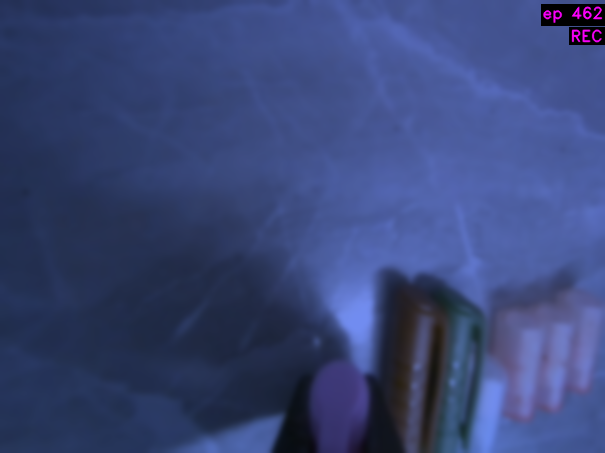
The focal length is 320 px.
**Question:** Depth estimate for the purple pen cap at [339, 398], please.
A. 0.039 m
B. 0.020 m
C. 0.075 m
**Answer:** C. 0.075 m

